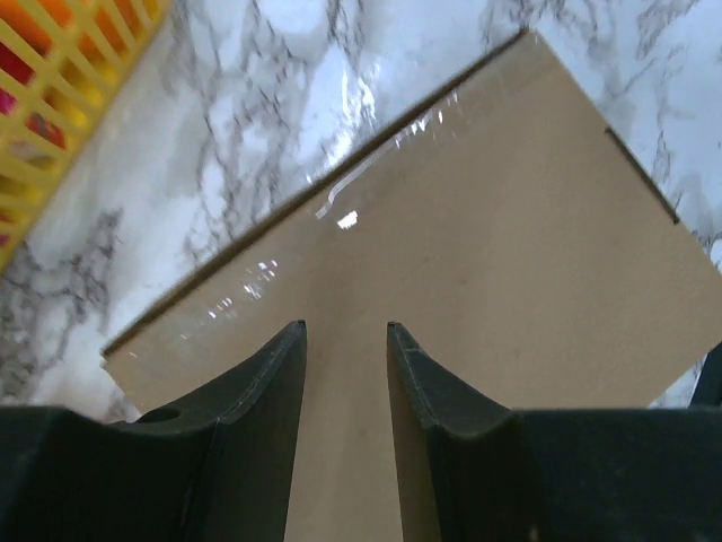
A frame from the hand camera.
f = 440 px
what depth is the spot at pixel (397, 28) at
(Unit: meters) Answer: That's 0.274 m.
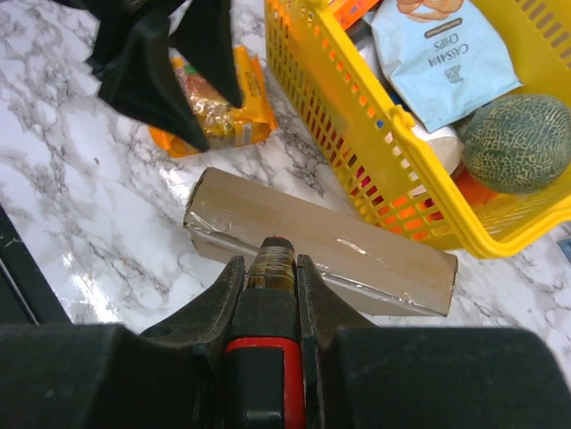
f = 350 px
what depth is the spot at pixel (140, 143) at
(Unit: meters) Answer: That's 0.520 m.
